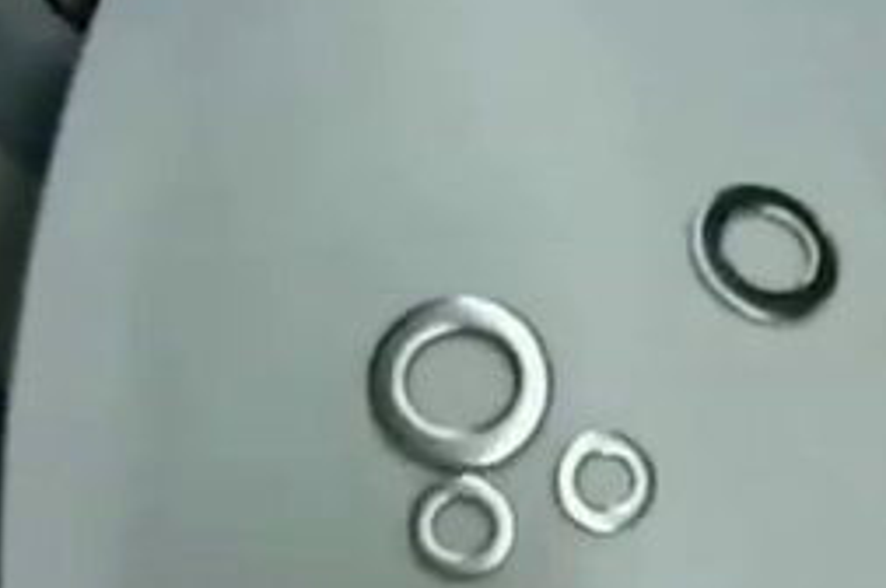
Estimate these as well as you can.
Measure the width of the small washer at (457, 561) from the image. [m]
Roughly 0.020 metres
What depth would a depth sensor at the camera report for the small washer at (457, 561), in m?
Roughly 0.134 metres
